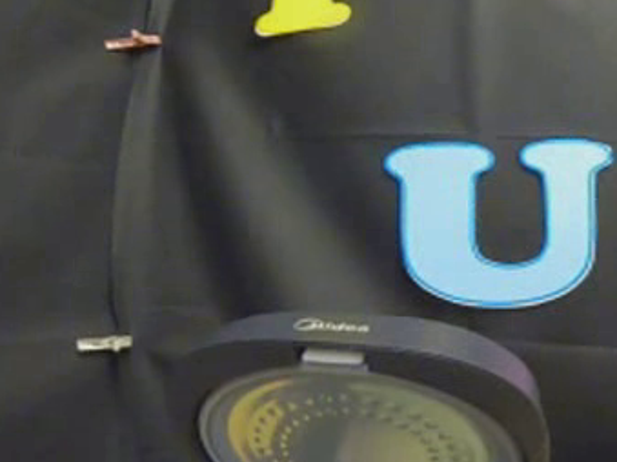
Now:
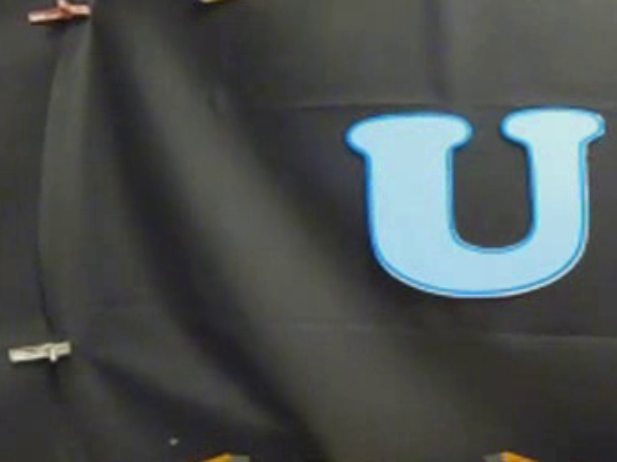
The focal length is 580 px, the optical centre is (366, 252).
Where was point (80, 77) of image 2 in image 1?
[152, 100]
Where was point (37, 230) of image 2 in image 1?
[107, 233]
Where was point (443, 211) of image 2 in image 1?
[466, 231]
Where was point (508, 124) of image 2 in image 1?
[527, 153]
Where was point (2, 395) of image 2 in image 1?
[67, 380]
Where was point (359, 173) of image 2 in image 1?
[394, 195]
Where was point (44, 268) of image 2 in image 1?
[114, 269]
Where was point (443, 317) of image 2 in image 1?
[462, 324]
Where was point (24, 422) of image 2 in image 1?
[83, 407]
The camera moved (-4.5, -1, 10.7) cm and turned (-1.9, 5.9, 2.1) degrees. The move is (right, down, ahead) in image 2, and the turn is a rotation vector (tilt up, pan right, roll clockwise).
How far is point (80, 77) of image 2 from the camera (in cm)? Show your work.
In image 1: (152, 100)
Lens distortion: too large to triangulate
Estimated depth: about 90.3 cm
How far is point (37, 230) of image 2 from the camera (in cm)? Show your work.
In image 1: (107, 233)
Lens distortion: too large to triangulate
Estimated depth: about 90.7 cm
